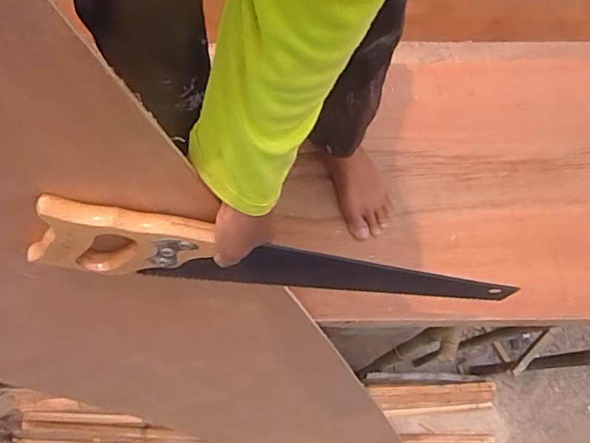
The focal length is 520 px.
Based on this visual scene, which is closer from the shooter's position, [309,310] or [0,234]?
[0,234]

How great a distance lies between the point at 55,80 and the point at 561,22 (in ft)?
3.82

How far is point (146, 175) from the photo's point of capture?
44.8 centimetres

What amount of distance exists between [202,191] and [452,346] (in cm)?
190.2

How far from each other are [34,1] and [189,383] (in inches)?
39.54

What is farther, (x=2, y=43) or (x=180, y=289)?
(x=180, y=289)

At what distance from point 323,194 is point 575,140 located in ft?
1.62

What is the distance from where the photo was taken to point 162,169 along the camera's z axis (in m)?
0.44

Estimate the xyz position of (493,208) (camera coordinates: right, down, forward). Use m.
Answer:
(0.349, -0.022, 0.907)

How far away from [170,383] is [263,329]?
1.337ft

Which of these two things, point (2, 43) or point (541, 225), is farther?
point (541, 225)

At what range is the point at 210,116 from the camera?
40.6cm

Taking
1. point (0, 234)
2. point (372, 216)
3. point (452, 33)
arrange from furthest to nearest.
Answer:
point (452, 33) → point (372, 216) → point (0, 234)

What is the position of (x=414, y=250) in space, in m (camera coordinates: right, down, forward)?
(0.203, 0.049, 0.873)

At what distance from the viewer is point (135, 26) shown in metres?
0.55

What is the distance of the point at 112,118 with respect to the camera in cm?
37.5

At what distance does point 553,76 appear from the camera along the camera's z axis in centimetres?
107.1

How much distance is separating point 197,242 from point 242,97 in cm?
18.7

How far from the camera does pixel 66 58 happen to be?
0.33 metres

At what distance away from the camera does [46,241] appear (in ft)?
1.67

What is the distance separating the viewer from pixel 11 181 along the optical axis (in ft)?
1.45

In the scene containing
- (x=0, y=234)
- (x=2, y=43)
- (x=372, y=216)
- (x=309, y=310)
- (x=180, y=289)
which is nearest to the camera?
(x=2, y=43)

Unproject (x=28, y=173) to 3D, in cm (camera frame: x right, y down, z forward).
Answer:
(-22.3, -4.0, 43.1)
